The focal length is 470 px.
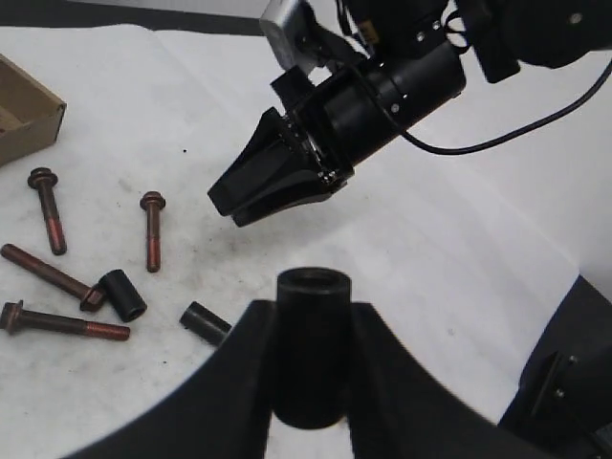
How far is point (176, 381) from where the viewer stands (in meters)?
0.31

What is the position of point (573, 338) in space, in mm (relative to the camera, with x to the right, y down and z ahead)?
(310, 151, 555)

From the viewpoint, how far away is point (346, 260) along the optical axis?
0.46 metres

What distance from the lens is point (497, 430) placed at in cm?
6.6

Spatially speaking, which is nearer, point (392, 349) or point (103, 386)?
point (392, 349)

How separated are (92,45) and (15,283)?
0.32 metres

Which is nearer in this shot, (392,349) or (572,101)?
(392,349)

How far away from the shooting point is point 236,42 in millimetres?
687

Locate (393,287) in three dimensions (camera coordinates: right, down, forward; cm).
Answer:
(8.6, 7.8, 46.9)

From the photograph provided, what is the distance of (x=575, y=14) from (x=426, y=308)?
0.957 ft

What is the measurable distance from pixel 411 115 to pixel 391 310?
0.21 metres

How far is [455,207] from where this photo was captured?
0.64m

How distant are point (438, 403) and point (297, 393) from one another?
0.131ft

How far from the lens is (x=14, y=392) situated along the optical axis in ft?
0.85

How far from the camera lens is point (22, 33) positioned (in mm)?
476

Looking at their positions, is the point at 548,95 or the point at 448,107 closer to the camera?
the point at 548,95

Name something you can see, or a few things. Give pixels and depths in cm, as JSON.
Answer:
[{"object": "black sleeve", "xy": [313, 363], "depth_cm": 10.4}]

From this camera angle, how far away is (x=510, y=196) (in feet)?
2.43
